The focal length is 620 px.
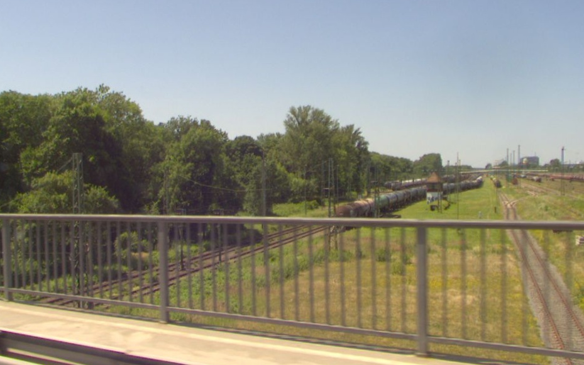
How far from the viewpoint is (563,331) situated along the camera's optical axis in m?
41.5

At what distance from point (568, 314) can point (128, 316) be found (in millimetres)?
30958

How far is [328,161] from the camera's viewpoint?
7188 centimetres

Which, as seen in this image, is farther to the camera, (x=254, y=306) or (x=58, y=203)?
(x=58, y=203)

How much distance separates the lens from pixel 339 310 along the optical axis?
45030 millimetres

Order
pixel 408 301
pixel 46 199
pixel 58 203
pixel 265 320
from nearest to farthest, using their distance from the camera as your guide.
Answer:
pixel 265 320, pixel 408 301, pixel 46 199, pixel 58 203

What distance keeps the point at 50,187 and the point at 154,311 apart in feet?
97.3

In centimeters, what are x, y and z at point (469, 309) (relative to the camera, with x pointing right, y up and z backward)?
(1236, -869, -4567)

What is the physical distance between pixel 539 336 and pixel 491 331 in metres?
2.91

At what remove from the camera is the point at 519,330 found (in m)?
40.1

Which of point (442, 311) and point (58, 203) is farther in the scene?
point (58, 203)

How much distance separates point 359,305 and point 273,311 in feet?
21.6

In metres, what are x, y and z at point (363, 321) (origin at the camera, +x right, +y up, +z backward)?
(4.61, -8.88, -41.82)

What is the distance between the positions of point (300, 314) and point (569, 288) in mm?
26131

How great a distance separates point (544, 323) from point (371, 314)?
1109cm

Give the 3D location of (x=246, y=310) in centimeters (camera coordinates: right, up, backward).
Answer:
(-332, -884, -4410)

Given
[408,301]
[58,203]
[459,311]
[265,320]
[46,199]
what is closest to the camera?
[265,320]

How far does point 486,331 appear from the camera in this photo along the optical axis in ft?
128

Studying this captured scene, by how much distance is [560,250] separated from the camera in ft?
265

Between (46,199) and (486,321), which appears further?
(46,199)

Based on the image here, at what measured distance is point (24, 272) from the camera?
21.9ft

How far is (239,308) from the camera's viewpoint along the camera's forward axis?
43732 mm

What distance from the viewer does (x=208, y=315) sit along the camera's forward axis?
132ft
